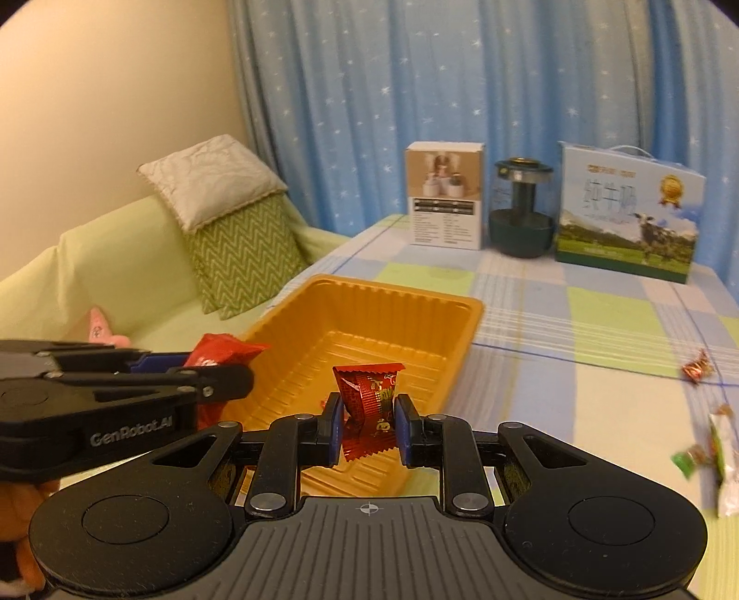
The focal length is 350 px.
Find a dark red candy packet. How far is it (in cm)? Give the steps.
Location: (370, 405)
Edges: (368, 364), (379, 452)
Apparent span = √((379 - 368)² + (452 - 364)²) = 89 px
Physical span ≈ 3.7 cm
Depth = focal length · physical span / apparent span = 350 · 3.7 / 89 = 14.6 cm
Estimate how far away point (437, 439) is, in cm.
9.5
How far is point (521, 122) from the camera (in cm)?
68.5
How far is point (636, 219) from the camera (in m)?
0.427
